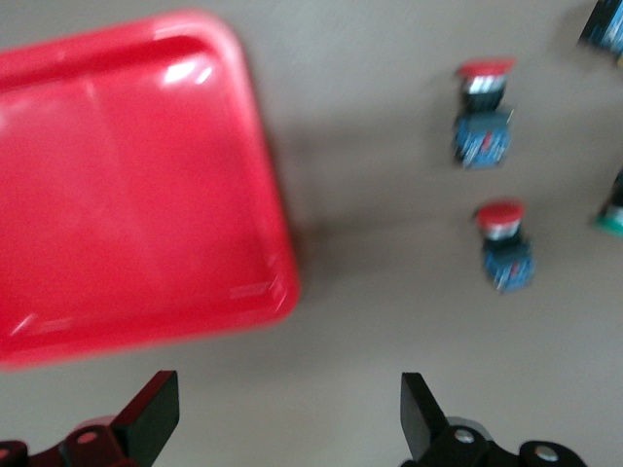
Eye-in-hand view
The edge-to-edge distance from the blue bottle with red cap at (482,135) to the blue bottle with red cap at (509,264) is 3.9 cm.
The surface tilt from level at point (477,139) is 1 degree.
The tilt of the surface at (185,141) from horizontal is 1 degree.
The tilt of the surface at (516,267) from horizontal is 4 degrees.
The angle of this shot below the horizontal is 69 degrees.
